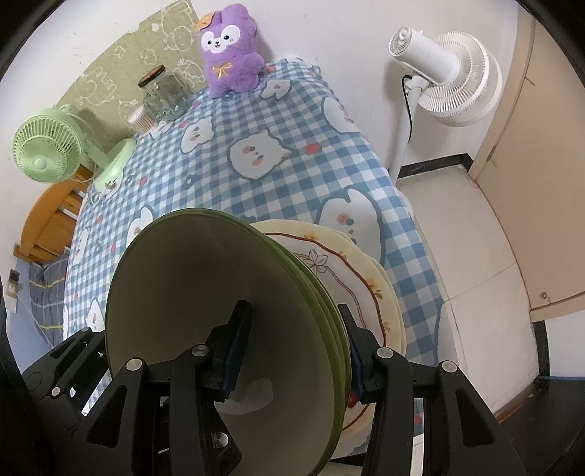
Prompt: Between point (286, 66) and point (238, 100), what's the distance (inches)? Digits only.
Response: 6.0

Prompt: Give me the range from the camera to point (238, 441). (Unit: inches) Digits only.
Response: 3.7

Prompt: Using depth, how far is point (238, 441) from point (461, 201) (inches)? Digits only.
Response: 50.0

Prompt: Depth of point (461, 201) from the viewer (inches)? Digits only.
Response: 35.3

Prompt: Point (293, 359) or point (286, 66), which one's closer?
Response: point (293, 359)

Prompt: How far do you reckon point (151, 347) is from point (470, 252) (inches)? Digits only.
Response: 46.0

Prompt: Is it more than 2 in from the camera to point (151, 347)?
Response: yes

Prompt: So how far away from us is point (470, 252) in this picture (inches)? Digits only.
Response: 32.0

